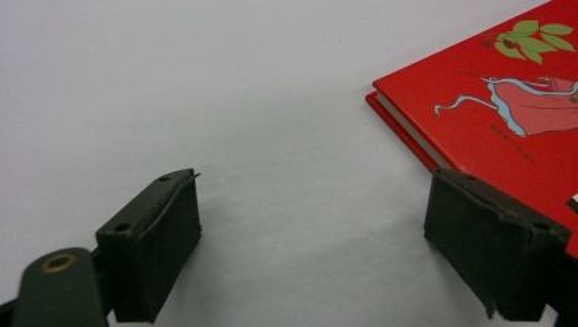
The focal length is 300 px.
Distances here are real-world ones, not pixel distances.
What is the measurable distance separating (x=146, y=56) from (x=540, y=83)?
174 millimetres

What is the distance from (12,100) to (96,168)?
2.33 inches

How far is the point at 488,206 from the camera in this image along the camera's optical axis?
0.207ft

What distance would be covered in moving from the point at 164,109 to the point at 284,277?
8.7 cm

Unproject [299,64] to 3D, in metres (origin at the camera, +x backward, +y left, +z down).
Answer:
(-0.141, -0.005, -0.047)

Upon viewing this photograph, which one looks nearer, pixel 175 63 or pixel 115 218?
pixel 115 218

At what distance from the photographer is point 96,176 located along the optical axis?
113 millimetres

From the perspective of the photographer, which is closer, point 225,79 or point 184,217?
point 184,217

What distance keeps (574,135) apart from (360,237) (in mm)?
86

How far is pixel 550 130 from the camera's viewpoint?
0.350 ft

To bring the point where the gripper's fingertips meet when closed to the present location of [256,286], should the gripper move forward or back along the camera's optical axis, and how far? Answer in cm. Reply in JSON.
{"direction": "back", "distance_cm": 1.9}

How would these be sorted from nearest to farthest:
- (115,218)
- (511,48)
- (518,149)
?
(115,218)
(518,149)
(511,48)

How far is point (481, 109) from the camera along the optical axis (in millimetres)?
112

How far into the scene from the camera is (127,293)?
6.1 centimetres

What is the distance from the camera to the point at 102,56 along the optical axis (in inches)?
5.71

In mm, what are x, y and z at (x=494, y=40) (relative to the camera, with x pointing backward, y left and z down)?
(-131, -92, -55)

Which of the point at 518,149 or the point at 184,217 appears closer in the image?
the point at 184,217

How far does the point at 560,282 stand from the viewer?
0.06 meters

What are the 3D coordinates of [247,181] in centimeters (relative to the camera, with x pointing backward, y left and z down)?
(-11.2, 1.6, 0.7)

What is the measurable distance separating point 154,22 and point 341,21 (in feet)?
0.33

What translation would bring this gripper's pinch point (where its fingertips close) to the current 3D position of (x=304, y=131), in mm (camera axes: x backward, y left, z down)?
(-9, 3, -21)

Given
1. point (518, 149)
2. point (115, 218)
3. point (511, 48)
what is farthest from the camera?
point (511, 48)

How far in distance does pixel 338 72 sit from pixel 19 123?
5.56 inches

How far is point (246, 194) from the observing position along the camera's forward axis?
0.358 feet

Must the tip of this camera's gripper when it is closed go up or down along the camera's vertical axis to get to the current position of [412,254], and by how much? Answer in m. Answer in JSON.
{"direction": "down", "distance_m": 0.023}

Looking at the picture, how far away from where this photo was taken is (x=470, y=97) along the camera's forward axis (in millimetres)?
115

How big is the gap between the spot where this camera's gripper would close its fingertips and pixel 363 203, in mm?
20
